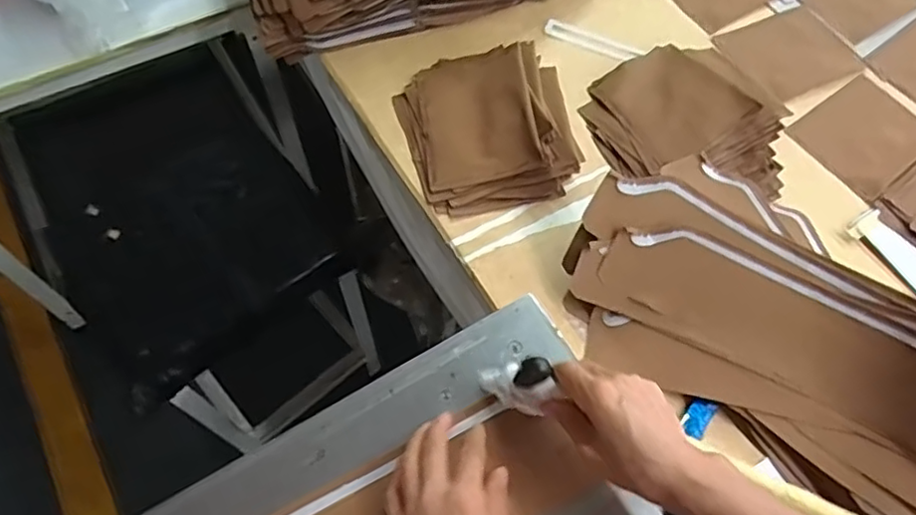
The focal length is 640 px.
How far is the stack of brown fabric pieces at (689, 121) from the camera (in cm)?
81.2
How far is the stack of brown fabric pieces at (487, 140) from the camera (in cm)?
78.6
